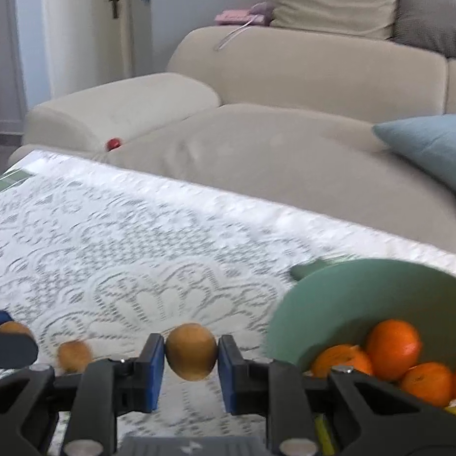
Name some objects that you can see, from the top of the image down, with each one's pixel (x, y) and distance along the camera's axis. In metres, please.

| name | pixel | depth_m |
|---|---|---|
| beige cushion | [369, 81] | 0.941 |
| orange fruit | [393, 347] | 0.226 |
| orange fruit | [354, 356] | 0.228 |
| orange fruit | [432, 383] | 0.198 |

